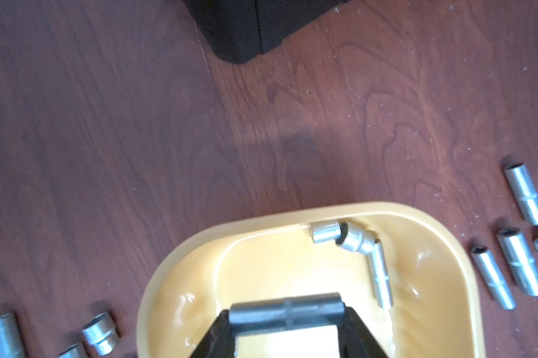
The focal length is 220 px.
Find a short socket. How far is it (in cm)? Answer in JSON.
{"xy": [100, 330], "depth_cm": 15.7}
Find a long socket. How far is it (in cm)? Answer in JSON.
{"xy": [511, 238], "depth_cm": 16.8}
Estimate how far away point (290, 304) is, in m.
0.084
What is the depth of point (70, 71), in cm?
16.4
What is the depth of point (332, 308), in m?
0.083
